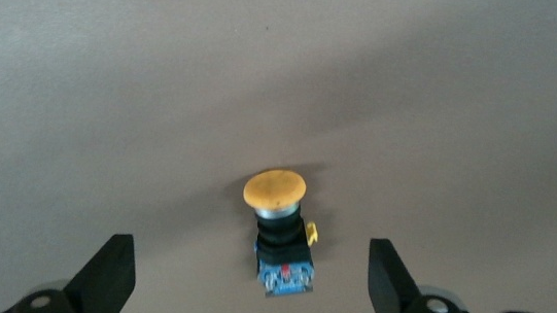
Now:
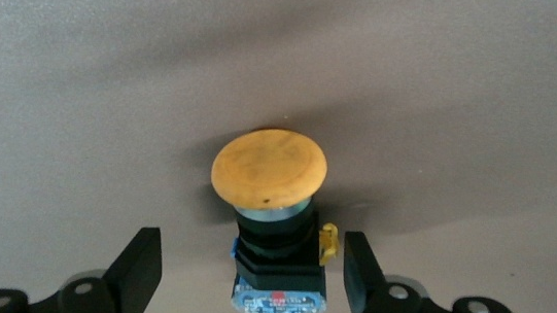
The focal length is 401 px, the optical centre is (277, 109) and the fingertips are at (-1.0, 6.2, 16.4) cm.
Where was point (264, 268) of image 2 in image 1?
[276, 251]
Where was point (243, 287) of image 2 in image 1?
[263, 266]
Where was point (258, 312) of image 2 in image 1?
[274, 284]
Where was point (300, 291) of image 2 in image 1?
[297, 263]
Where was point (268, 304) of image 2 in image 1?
[280, 277]
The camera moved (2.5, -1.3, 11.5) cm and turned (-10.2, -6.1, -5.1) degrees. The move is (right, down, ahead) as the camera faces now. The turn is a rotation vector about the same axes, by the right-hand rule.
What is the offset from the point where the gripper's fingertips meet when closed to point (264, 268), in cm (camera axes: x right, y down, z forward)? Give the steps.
Match in image 1: (276, 251)
Lens distortion: small
Without the rotation = (276, 251) rotated by (10.2, 6.1, 5.1) degrees = (309, 176)
Disparity in y = 176 - 268 = -92 px
Pixels from centre = 176 - 109 = 67 px
Depth = (focal length * move down - pixels from centre * move ahead) / disparity = (401 * (-1.3) - 67 * 11.5) / (-92) = (-521.3 - 770.5) / (-92) = -1291.8 / (-92) = 14.0 cm
Right of the camera = (x - centre x) * depth / focal length = (264 - 277) * 14.0 / 401 = -0.5 cm
Down from the camera = (y - centre y) * depth / focal length = (268 - 109) * 14.0 / 401 = 5.6 cm
Offset = (right, down, depth) - fingertips = (-0.5, 5.6, 14.0) - (-1.0, 6.2, 16.4) = (0.5, -0.6, -2.4) cm
Between the fingers? yes
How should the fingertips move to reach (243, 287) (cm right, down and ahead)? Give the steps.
Match in image 1: (263, 266)
Lens distortion: small
Without the rotation = (263, 266) rotated by (10.2, 6.1, 5.1) degrees = (295, 188)
Disparity in y = 188 - 287 = -99 px
Pixels from centre = 188 - 109 = 79 px
Depth = (focal length * move down - pixels from centre * move ahead) / disparity = (401 * (-1.3) - 79 * 11.5) / (-99) = (-521.3 - 908.5) / (-99) = -1429.8 / (-99) = 14.4 cm
Right of the camera = (x - centre x) * depth / focal length = (243 - 277) * 14.4 / 401 = -1.2 cm
Down from the camera = (y - centre y) * depth / focal length = (287 - 109) * 14.4 / 401 = 6.4 cm
Offset = (right, down, depth) - fingertips = (-1.2, 6.4, 14.4) - (-1.0, 6.2, 16.4) = (-0.2, 0.2, -2.0) cm
Between the fingers? yes
